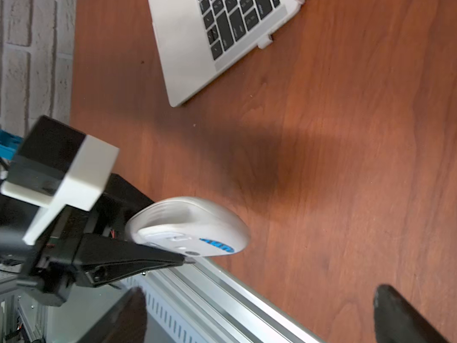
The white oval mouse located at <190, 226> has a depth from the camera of 221 mm.
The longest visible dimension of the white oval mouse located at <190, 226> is 94 mm.
